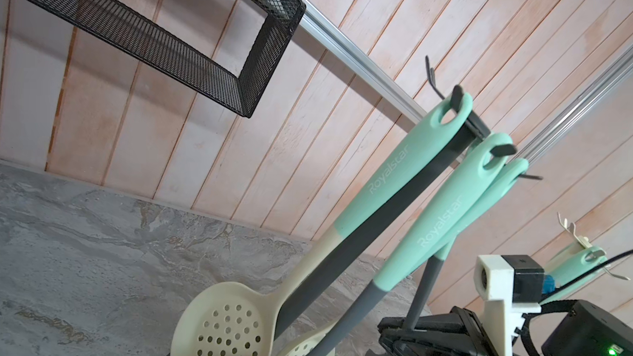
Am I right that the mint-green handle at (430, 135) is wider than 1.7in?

no

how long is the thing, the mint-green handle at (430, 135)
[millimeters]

roughly 112mm

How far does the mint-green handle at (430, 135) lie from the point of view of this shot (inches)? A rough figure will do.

roughly 6in

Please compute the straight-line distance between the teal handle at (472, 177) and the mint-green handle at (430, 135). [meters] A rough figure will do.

roughly 0.03m

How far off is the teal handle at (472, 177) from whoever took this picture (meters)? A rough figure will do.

roughly 0.15m

